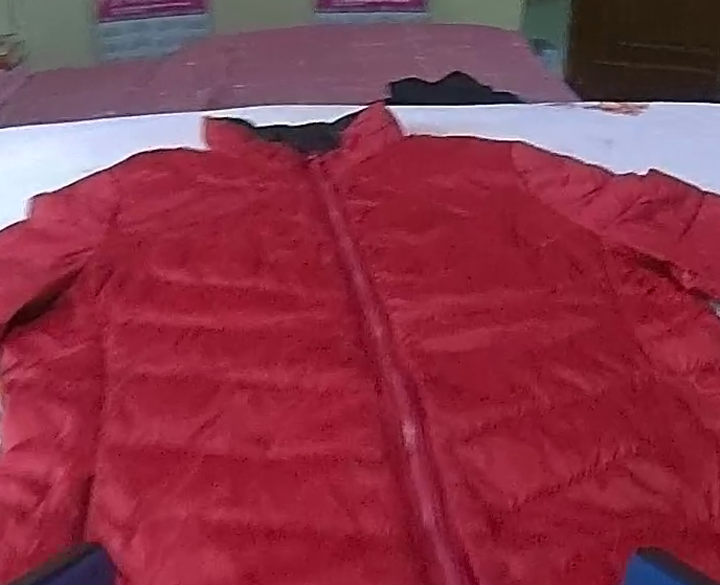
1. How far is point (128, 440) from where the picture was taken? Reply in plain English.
Point (128, 440) sits about 36.4 cm away.
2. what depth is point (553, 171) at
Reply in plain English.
That's 63.4 cm.
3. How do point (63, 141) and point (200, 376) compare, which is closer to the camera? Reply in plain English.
I'd say point (200, 376).
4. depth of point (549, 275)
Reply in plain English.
Estimated at 49.9 cm.
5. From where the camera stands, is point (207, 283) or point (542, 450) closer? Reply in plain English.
Point (542, 450) is in front.
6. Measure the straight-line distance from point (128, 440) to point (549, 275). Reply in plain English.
I'd say 28.4 cm.
